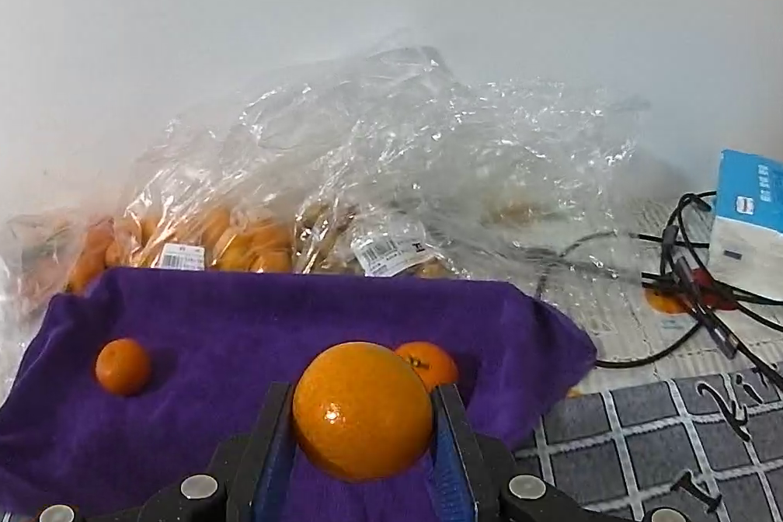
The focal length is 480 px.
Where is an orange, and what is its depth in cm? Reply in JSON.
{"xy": [360, 403], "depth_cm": 10.1}
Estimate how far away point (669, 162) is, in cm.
38.7
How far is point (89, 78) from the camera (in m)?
0.405
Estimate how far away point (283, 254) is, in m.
0.378
